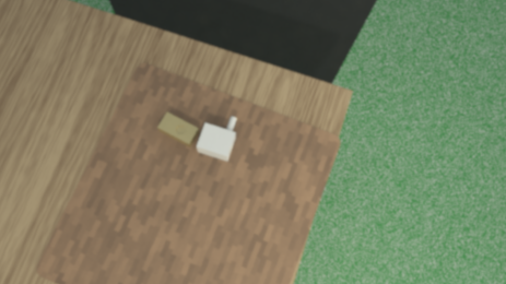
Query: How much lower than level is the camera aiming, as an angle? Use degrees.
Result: 72
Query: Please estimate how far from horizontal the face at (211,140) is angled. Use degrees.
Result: 0
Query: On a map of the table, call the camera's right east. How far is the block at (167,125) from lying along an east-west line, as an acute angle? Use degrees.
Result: 28
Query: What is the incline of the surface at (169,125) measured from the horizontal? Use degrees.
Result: 1
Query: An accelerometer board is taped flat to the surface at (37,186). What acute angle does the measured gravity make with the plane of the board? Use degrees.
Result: 90
